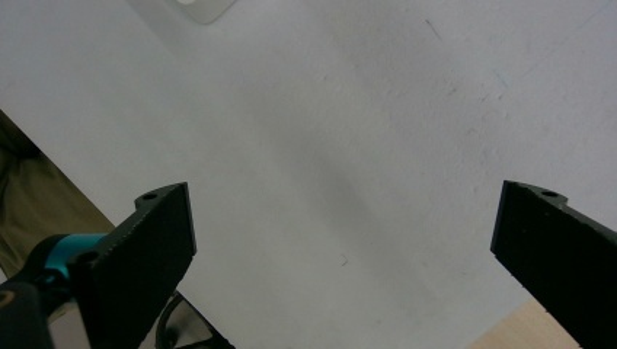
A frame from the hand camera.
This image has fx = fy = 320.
Tell me the distance from the camera to pixel [494, 210].
a. 304 mm b. 203 mm c. 457 mm
b
Can you estimate how far pixel [505, 71] is from pixel [494, 210]?
a. 87 mm b. 30 mm c. 51 mm d. 148 mm
a
So how far away from us is pixel [224, 79] in this picture?
a. 309 mm b. 484 mm c. 197 mm
c
I'd like the distance from the camera to pixel [246, 19].
a. 192 mm b. 107 mm
a
Estimate the distance from the camera to pixel [88, 112].
a. 201 mm b. 387 mm c. 54 mm d. 104 mm
a
Along the viewing direction, how far away is pixel [333, 310]?
a. 316 mm b. 213 mm
b
